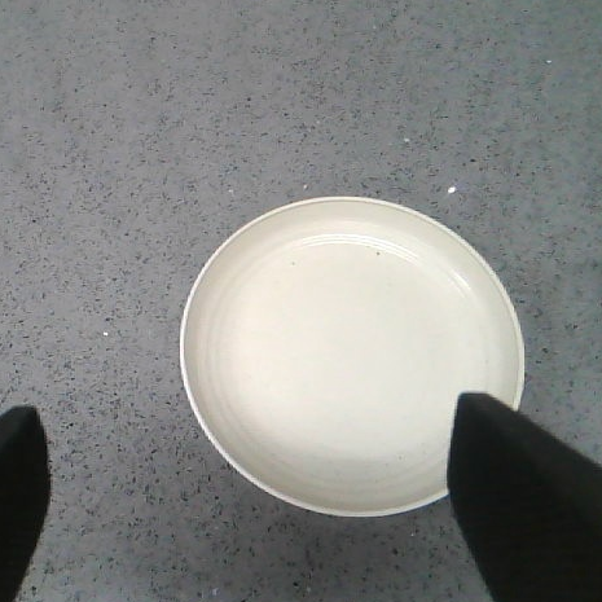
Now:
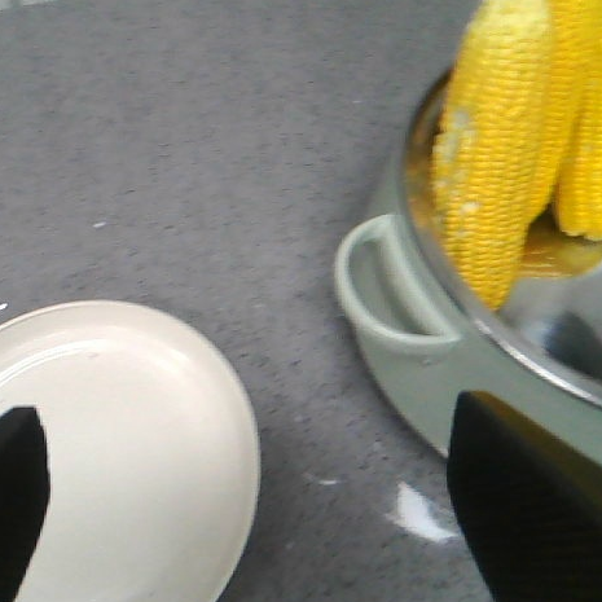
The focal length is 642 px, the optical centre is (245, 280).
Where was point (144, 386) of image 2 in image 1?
[418, 295]
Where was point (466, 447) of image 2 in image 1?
on the gripper
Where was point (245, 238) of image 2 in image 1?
[553, 193]
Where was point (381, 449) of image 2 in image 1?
out of view
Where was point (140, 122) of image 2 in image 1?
[477, 52]
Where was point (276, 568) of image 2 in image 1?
hidden
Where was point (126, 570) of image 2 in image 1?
[363, 440]
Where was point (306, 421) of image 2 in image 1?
[566, 383]
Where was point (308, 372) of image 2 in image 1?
[583, 340]
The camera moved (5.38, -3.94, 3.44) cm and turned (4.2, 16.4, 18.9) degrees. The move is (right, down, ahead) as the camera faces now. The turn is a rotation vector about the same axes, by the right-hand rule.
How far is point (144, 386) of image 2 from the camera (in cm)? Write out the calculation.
Match in image 1: (418, 295)
Lens distortion: small
With the camera's turn undone = (418, 295) rotated by (-4.2, -16.4, -18.9) degrees = (237, 315)
Shift in x = 237 - 144 = 93 px
Pixels from centre = 237 - 245 = -8 px
Depth = (focal length * move right - pixels from centre * move ahead) / shift = (642 * 5.38 - (-8) * 3.44) / 93 = (3453.96 - (-27.52)) / 93 = 3481.48 / 93 = 37.4 cm
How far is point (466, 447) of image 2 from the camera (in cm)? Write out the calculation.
Match in image 1: it moves with the camera, so can't triangulate
Depth by eye: about 11.3 cm
